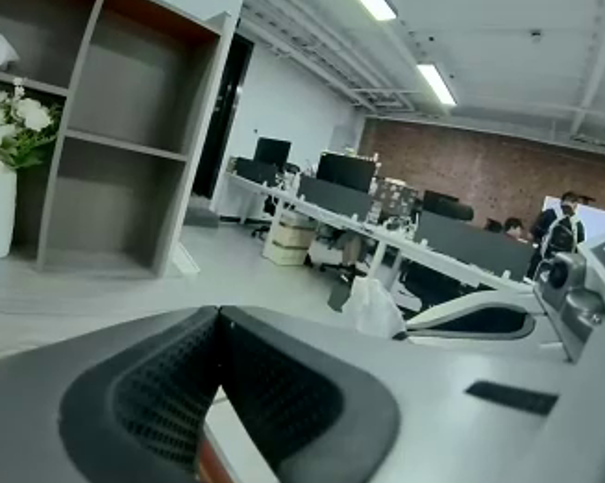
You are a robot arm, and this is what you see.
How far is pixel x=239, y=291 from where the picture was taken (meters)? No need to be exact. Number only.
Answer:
2.24
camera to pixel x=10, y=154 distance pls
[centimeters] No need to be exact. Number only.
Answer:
27
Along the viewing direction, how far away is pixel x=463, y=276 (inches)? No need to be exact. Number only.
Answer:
77
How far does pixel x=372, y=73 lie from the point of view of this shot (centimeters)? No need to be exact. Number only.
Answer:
391
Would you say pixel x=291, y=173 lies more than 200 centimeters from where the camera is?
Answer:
yes
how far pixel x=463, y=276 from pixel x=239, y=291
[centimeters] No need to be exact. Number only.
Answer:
162
